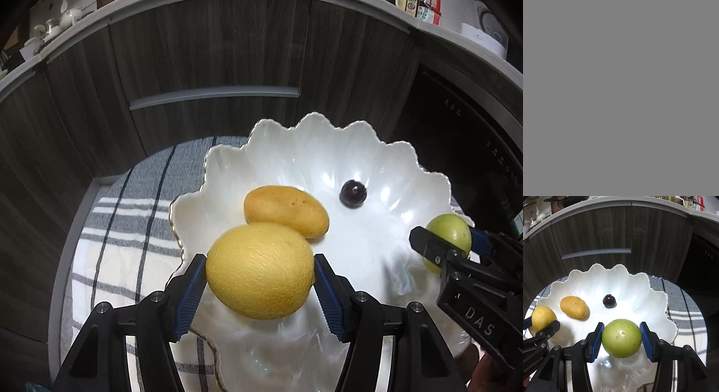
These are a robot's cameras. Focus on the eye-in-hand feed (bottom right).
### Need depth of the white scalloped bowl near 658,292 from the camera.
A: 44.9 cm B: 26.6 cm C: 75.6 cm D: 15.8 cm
D

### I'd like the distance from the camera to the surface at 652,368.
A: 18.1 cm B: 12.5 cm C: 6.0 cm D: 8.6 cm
B

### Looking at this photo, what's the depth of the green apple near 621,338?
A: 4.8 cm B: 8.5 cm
B

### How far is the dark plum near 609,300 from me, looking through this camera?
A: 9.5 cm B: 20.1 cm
B

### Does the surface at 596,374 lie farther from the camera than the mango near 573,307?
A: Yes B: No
B

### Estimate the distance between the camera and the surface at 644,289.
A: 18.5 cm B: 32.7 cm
A

